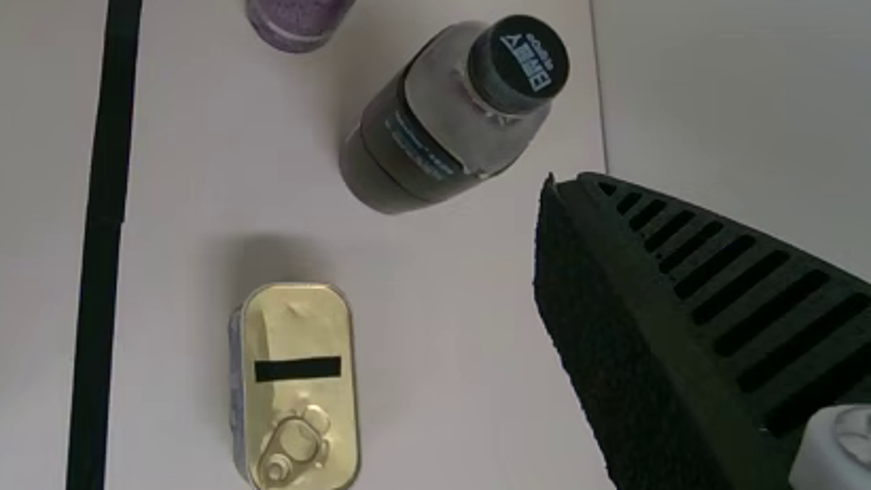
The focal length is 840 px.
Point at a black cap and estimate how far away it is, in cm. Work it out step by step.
Position in the image: (516, 62)
Opposite edges: (484, 99), (552, 31)
Apparent size = √((552 - 484)² + (99 - 31)²) = 96 px
Real size ≈ 4.1 cm
Depth = focal length × real size / apparent size = 840 × 4.1 / 96 = 35.9 cm
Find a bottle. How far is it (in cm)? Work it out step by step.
Position in the image: (460, 115)
Opposite edges: (406, 65), (507, 166)
Apparent size = √((507 - 406)² + (166 - 65)²) = 143 px
Real size ≈ 6.5 cm
Depth = focal length × real size / apparent size = 840 × 6.5 / 143 = 38.2 cm
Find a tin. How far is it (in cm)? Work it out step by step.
Position in the image: (291, 338)
Opposite edges: (231, 395), (354, 388)
Apparent size = √((354 - 231)² + (395 - 388)²) = 123 px
Real size ≈ 5.9 cm
Depth = focal length × real size / apparent size = 840 × 5.9 / 123 = 40.3 cm
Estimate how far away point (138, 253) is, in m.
0.440
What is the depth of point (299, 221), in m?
0.470
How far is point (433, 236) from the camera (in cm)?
49.0
